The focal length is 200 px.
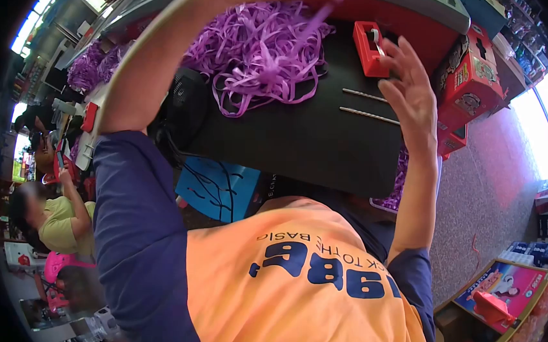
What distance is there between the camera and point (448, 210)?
3.054 feet

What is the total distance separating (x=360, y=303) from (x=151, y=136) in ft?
1.73

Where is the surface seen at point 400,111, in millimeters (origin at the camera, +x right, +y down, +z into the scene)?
(146, -71, 190)

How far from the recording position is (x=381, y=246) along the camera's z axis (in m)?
0.54

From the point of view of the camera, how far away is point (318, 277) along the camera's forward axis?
203 millimetres

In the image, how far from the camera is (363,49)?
367 millimetres

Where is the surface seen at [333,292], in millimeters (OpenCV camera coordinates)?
(64, 136, 184)

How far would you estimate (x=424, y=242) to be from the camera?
26.2cm

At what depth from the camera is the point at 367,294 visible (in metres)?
0.20

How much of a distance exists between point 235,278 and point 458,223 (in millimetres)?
1557

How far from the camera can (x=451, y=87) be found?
33.4 centimetres

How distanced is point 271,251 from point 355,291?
0.12 m

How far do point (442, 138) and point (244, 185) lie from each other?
0.80m

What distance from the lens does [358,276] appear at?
0.23 m

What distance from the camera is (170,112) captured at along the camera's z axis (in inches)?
16.72

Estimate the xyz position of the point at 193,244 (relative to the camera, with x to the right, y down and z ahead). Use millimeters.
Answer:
(-80, 70, 172)
